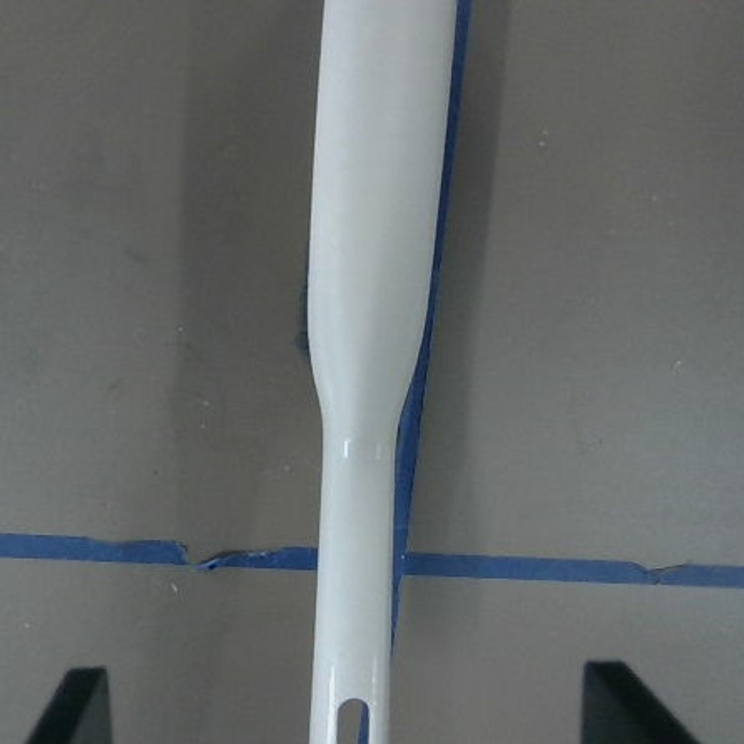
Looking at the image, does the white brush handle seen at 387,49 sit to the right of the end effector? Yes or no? yes
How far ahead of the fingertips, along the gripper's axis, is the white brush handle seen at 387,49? 7.7 centimetres.
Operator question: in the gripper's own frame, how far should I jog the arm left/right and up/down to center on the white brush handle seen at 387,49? 1.7 centimetres right, 15.4 centimetres up.
